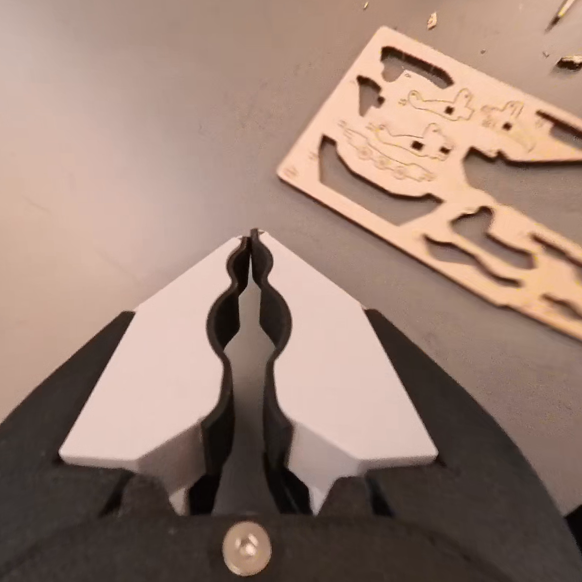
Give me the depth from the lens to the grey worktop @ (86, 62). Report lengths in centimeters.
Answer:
18.0 cm
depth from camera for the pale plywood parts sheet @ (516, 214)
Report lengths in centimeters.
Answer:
17.4 cm
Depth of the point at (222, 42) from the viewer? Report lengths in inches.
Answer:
7.3 in
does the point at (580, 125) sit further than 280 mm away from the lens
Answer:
No
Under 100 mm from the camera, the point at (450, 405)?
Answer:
Yes
